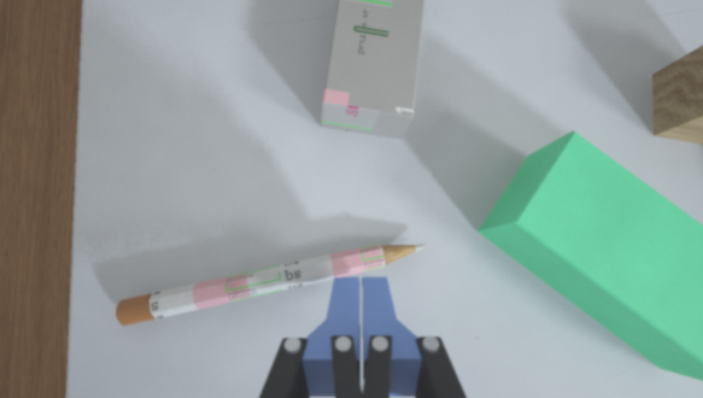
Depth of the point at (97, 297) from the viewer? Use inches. approximately 6 inches
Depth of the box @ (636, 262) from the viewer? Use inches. approximately 6 inches
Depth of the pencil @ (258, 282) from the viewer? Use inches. approximately 6 inches
